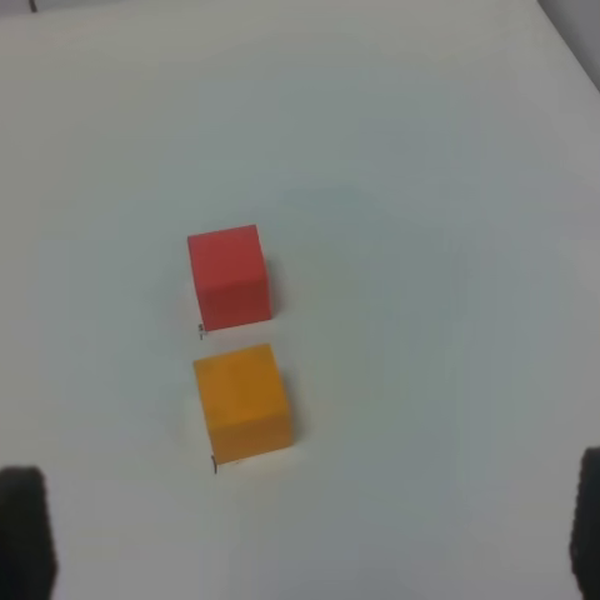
Query: Figure out the distance from the fingertips to the red block near (230, 271). Reply in plain English.
Result: About 0.303 m.
Query: Would the hand remain short of the orange cube near (244, 399) following a 0.15 m forward move along its axis? Reply YES or NO.
Result: YES.
Query: Looking at this frame, should the TCP go left to align with the orange cube near (244, 399)? Reply YES or NO.
Result: YES.
